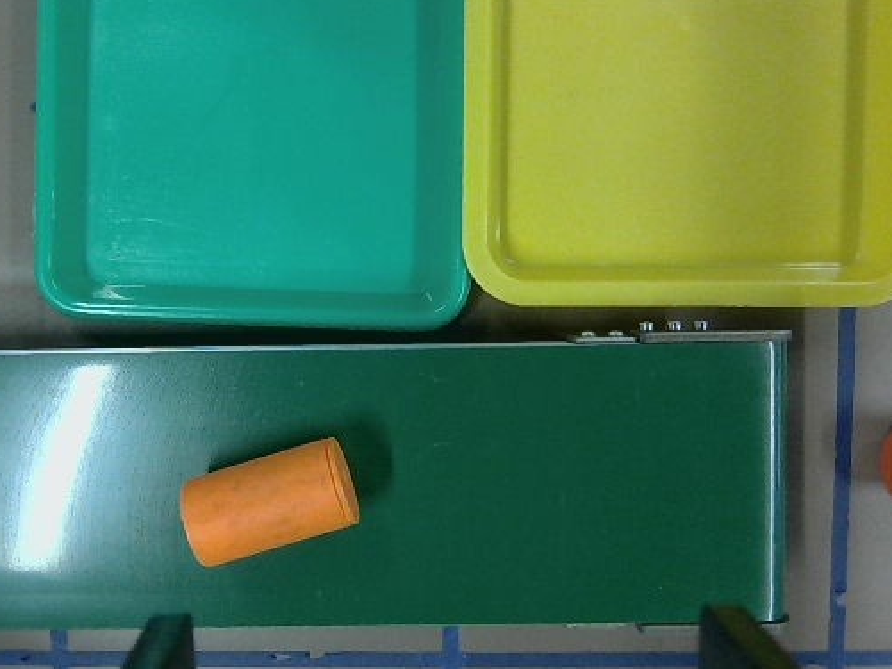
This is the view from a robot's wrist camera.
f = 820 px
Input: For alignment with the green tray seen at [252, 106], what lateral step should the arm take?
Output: 9.0 cm left
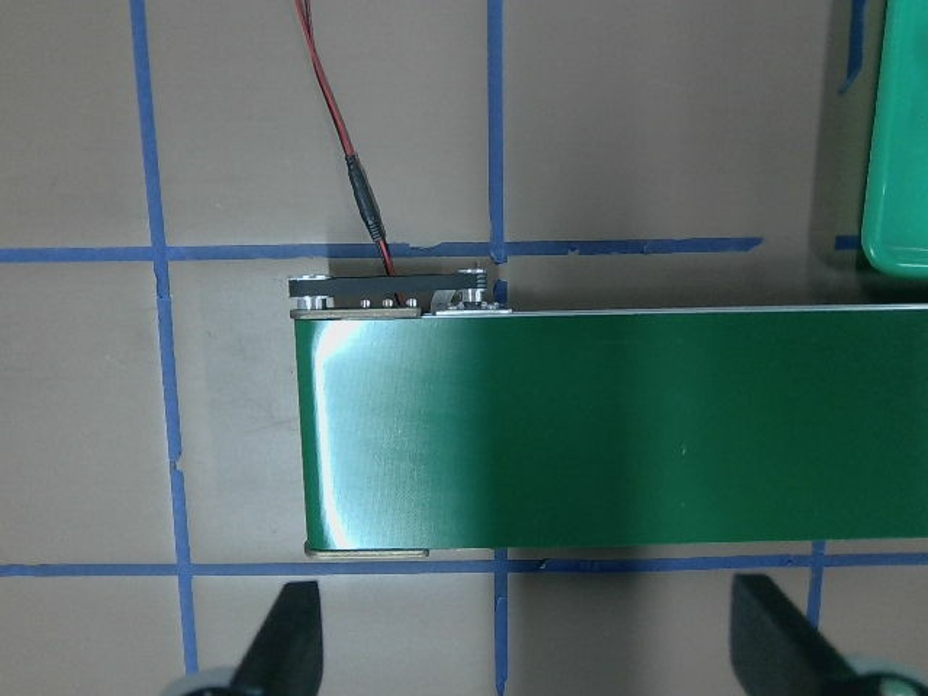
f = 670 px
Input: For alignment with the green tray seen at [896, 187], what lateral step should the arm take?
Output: 28.5 cm right
